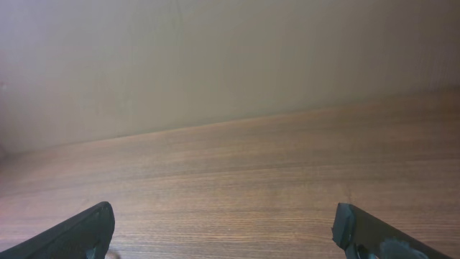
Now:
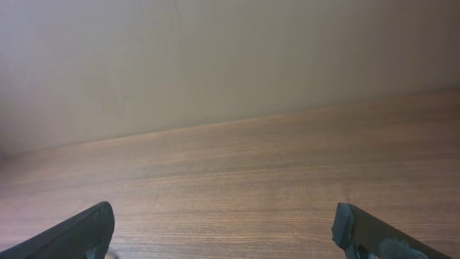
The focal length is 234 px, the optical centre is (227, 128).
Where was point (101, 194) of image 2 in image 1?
[102, 194]
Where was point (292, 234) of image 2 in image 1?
[294, 234]
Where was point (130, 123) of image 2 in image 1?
[131, 122]
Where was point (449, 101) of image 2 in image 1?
[451, 101]
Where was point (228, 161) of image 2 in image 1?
[230, 161]
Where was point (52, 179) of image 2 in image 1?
[53, 178]
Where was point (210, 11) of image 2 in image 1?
[212, 10]
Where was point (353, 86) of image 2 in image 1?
[354, 86]
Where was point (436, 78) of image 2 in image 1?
[438, 79]
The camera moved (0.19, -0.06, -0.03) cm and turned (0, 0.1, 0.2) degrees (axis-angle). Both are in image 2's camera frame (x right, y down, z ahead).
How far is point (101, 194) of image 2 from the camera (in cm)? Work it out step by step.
Match in image 1: (102, 194)
Lens distortion: small
With the camera's turn undone = (102, 194) rotated by (0, -0.1, -0.2) degrees = (102, 194)
Parallax in x = 102 - 101 = 1 px, too small to triangulate
Estimated depth: about 47.2 cm
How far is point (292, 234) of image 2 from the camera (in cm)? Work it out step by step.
Match in image 1: (294, 234)
Lens distortion: small
With the camera's turn undone = (294, 234) rotated by (0, -0.1, -0.2) degrees = (294, 234)
Parallax in x = 294 - 292 = 2 px, too small to triangulate
Estimated depth: about 29.0 cm
